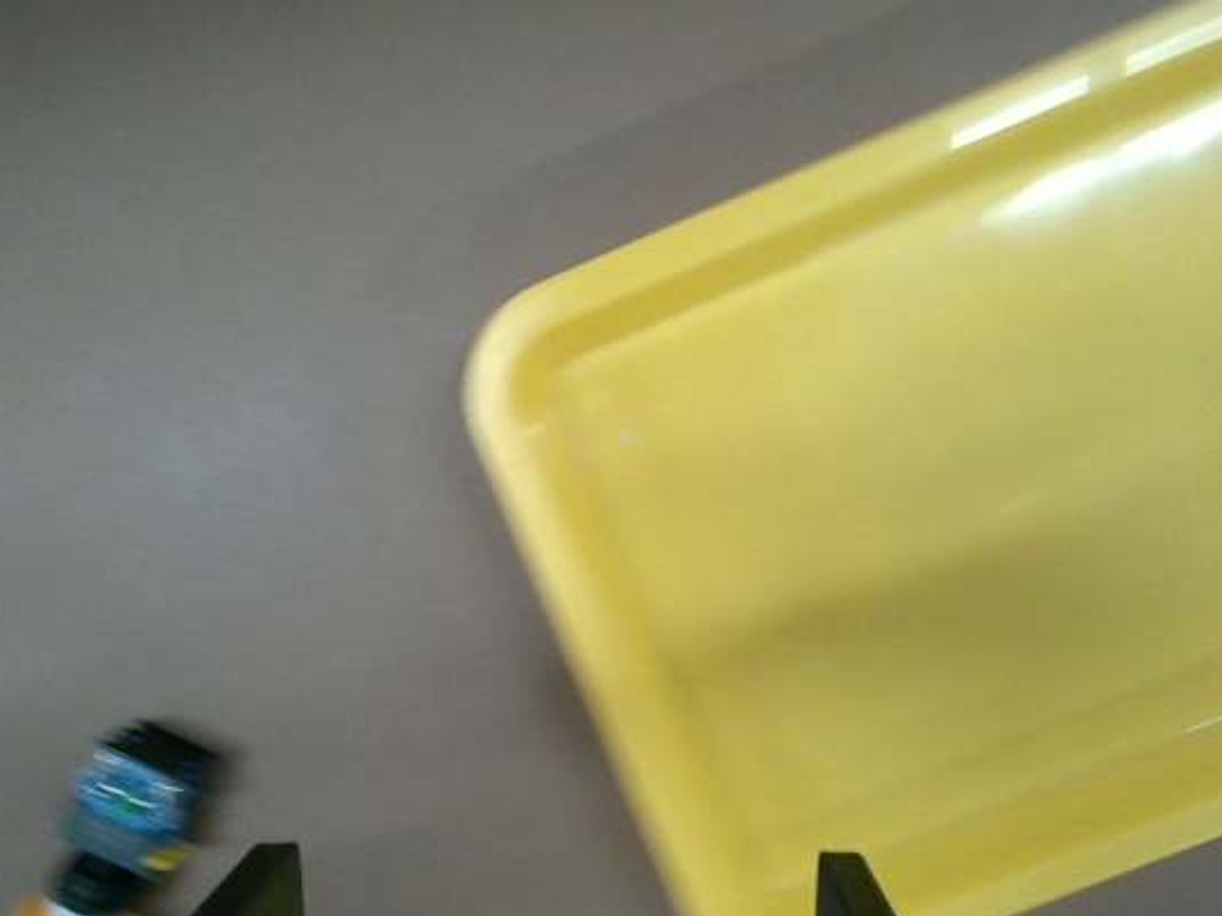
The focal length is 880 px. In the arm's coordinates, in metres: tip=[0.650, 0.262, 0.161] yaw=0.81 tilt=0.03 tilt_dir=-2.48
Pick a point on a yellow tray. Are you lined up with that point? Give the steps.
Yellow tray: at (919, 475)
Where the gripper would land: (601, 673)
Offset right in the picture ~ 0.115 m
Offset up in the picture ~ 0.066 m
Picture right, in the arm's axes = (cos(yaw), sin(yaw)) = (cos(0.81), sin(0.81)) = (0.689, 0.724)
Picture up, in the arm's axes = (-sin(yaw), cos(yaw)) = (-0.724, 0.689)
Move = offset right * picture right + offset up * picture up = 0.115 * (0.689, 0.724) + 0.066 * (-0.724, 0.689) = (0.031, 0.129) m
Goal = tip + move = (0.650, 0.262) + (0.031, 0.129) = (0.681, 0.391) m
Distance to move = sqrt(0.031**2 + 0.129**2) = 0.133 m
Lined up (within 0.02 m)? 0.133 >= 0.02, so no
